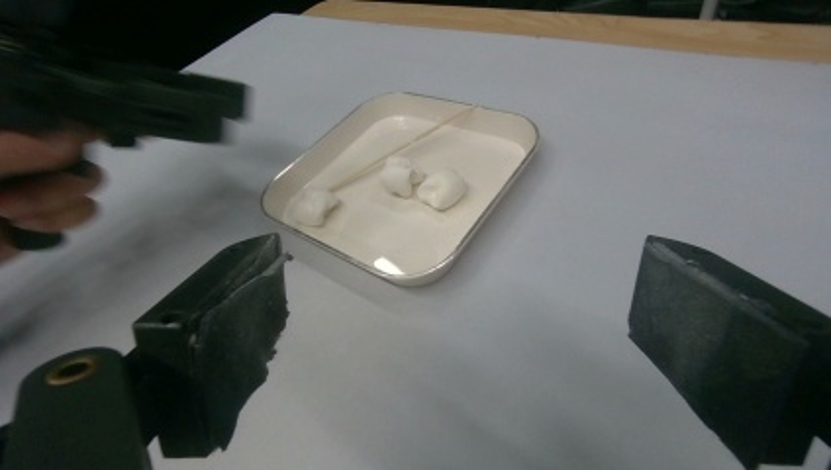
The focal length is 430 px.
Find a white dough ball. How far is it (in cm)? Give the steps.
Pixel: (441, 188)
Edge pixels: (428, 203), (457, 174)
Apparent span = sqrt((457 - 428)**2 + (203 - 174)**2) = 41 px
Real span ~ 2.5 cm
Depth = focal length * real span / apparent span = 430 * 2.5 / 41 = 26.2 cm
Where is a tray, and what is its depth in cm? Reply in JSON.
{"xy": [402, 239], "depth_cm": 25.6}
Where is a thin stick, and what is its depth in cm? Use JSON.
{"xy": [367, 169], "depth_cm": 31.0}
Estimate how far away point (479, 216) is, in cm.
23.4
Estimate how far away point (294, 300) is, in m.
0.245
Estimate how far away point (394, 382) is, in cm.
20.0
